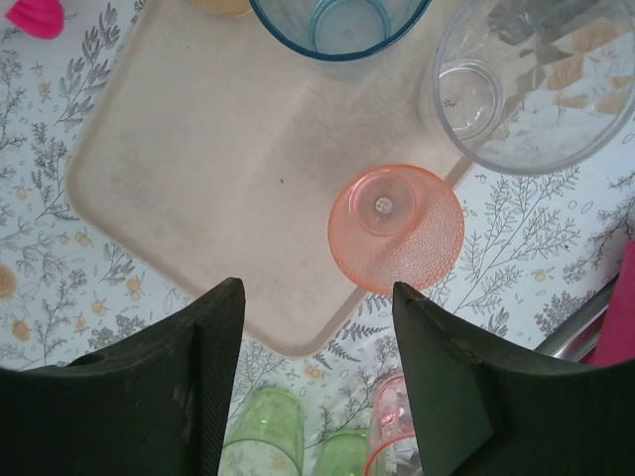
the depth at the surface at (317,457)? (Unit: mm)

~390 mm

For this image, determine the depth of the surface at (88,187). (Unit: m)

~0.340 m

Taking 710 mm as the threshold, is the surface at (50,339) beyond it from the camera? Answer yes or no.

no

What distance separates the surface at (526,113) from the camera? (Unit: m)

~0.284 m

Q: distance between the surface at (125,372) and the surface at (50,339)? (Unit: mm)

~415 mm

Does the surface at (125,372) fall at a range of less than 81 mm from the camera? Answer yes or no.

yes

